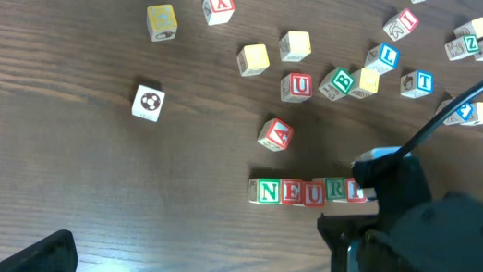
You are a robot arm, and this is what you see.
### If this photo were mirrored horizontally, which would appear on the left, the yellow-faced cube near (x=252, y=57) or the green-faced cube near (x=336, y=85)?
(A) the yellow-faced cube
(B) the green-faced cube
B

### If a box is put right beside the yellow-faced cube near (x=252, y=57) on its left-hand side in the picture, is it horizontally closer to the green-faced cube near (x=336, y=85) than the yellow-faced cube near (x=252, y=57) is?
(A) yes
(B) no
B

